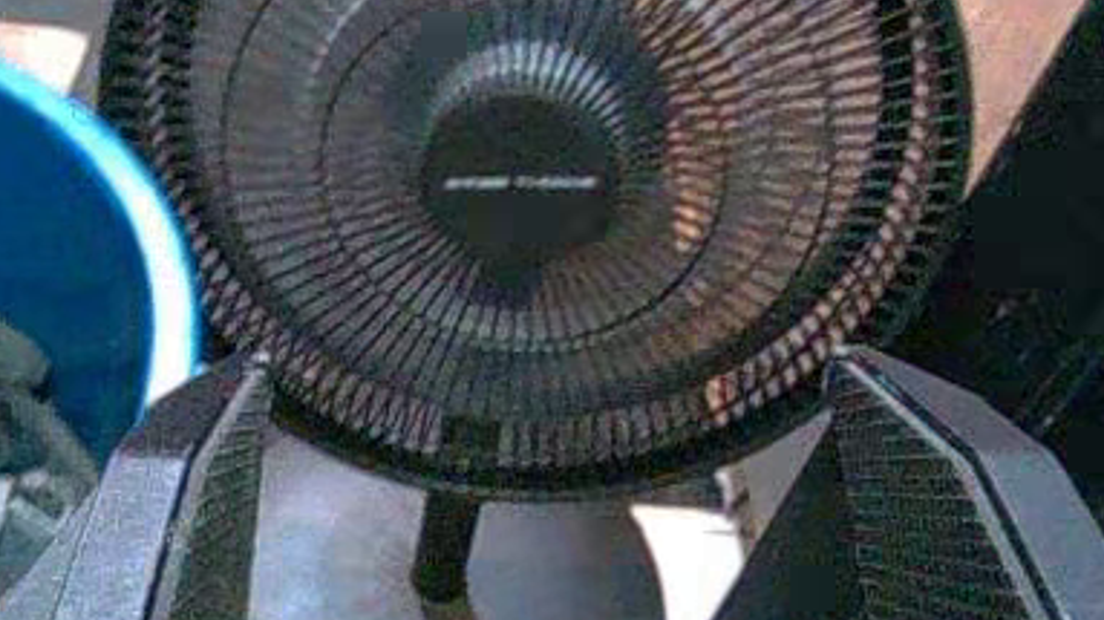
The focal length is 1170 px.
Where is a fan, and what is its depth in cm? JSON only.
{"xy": [531, 70], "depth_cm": 45.6}
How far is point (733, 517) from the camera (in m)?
0.949
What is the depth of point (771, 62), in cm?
45.0
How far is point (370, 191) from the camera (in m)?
0.486
